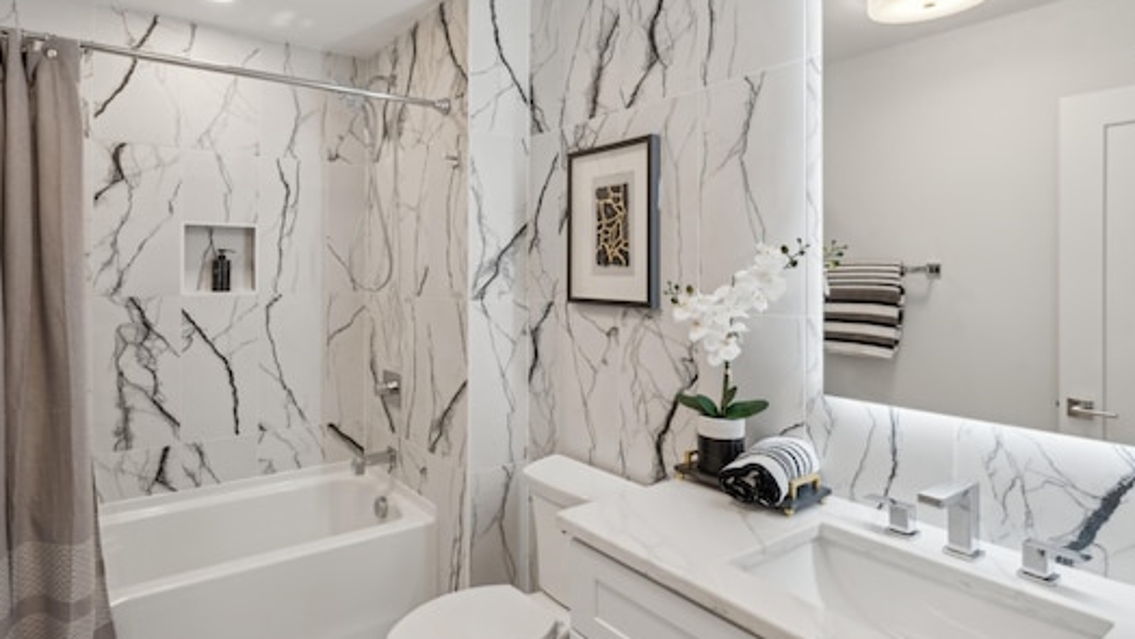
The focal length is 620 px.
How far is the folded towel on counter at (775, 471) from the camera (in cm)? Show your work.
Opposite edges: (720, 471), (818, 471)
Real size ≈ 21.4 cm
Apparent size = 818 - 720 = 98 px
Depth = focal length * real size / apparent size = 620 * 21.4 / 98 = 135.4 cm
